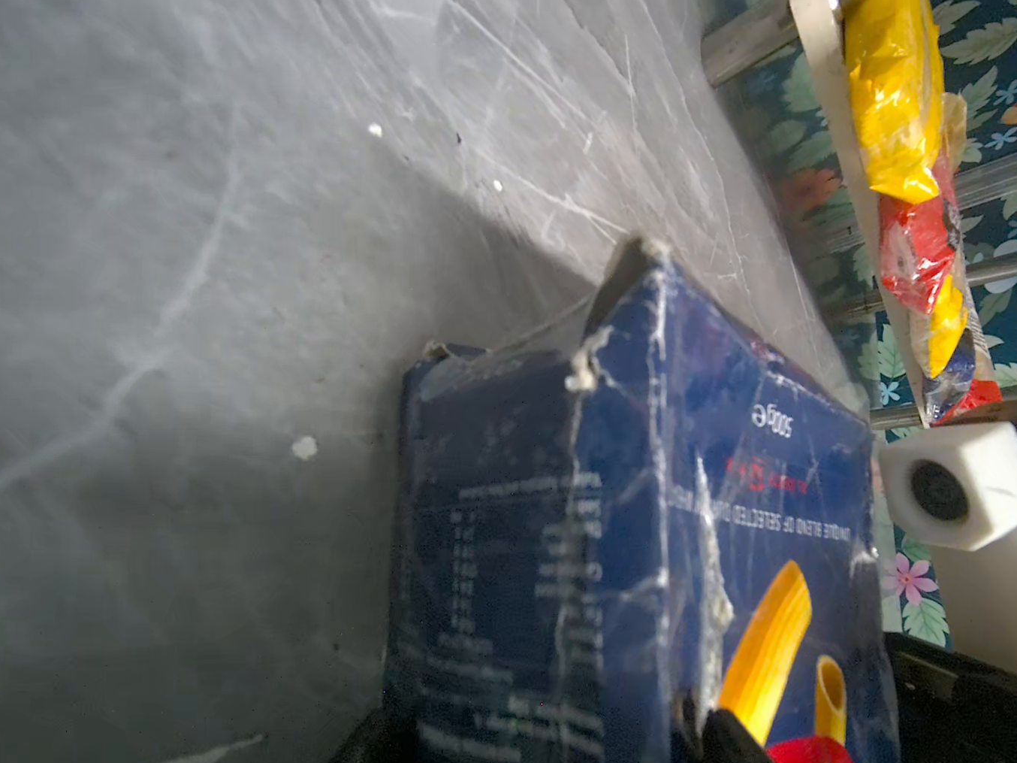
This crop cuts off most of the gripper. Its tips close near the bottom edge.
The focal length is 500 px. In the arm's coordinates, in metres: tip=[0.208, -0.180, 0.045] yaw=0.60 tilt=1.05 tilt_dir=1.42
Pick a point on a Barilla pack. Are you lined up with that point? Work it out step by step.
Barilla pack: at (639, 558)
Going straight down, the gripper lands at: (440, 704)
Gap right in the picture ≈ -0.014 m, ignoring height (the point only appears right of the landing spot because of the viewpoint)
Gap up in the picture ≈ 0.030 m
Picture right, in the arm's axes = (cos(yaw), sin(yaw)) = (cos(0.60), sin(0.60)) = (0.825, 0.565)
Picture up, in the arm's axes = (-sin(yaw), cos(yaw)) = (-0.565, 0.825)
Move = gap right × picture right + gap up × picture up = -0.014 × (0.825, 0.565) + 0.030 × (-0.565, 0.825) = (-0.028, 0.017) m
New position = tip + move = (0.208, -0.180) + (-0.028, 0.017) = (0.180, -0.163) m
Length of the move = √((-0.028)² + 0.017²) = 0.033 m
Lined up (within 0.02 m)? 0.033 ≥ 0.02, so no
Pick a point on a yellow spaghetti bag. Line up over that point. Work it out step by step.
Yellow spaghetti bag: at (890, 29)
Going straight down, the gripper lands at: (440, 704)
Gap right in the picture ≈ 0.171 m
Gap up in the picture ≈ 0.262 m
Picture right, in the arm's axes = (cos(yaw), sin(yaw)) = (cos(0.60), sin(0.60)) = (0.825, 0.565)
Picture up, in the arm's axes = (-sin(yaw), cos(yaw)) = (-0.565, 0.825)
Move = gap right × picture right + gap up × picture up = 0.171 × (0.825, 0.565) + 0.262 × (-0.565, 0.825) = (-0.007, 0.313) m
New position = tip + move = (0.208, -0.180) + (-0.007, 0.313) = (0.201, 0.133) m
Length of the move = √((-0.007)² + 0.313²) = 0.313 m
Lined up already (within 0.02 m)? 0.313 ≥ 0.02, so no
